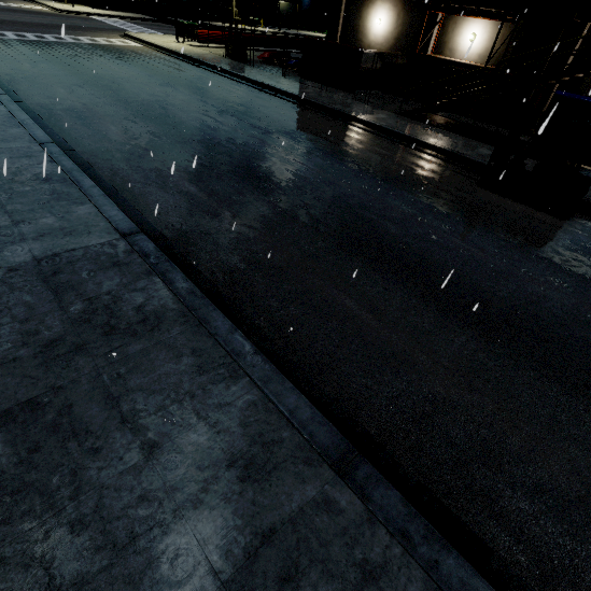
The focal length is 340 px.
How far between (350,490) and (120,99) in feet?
52.0

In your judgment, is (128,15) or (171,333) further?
(128,15)

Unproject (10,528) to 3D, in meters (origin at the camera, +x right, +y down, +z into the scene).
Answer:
(-2.20, 1.80, 2.65)

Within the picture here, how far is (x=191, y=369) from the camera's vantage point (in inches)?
156

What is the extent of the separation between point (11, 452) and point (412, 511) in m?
3.62

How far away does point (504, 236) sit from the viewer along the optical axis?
326 inches

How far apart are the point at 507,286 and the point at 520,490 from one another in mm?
4119

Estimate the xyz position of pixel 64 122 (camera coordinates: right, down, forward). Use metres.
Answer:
(-7.09, -5.30, 10.85)

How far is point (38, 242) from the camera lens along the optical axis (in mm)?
5510

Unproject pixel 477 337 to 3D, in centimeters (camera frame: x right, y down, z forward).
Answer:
(286, 67, 535)

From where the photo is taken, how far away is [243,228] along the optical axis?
7120 millimetres

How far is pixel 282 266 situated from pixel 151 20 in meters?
51.2

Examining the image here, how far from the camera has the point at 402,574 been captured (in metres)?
2.67

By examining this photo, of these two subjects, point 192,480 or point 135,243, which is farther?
point 135,243

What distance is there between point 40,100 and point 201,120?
5.45 meters

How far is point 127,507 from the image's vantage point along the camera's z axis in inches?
112

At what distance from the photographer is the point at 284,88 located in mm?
18148

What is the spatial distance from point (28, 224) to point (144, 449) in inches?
190

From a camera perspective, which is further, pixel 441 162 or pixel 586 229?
pixel 441 162

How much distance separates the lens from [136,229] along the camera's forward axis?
6082 mm

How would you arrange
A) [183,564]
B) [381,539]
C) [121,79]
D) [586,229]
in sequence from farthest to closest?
[121,79] → [586,229] → [381,539] → [183,564]

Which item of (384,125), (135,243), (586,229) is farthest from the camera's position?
(384,125)

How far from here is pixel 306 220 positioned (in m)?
7.73
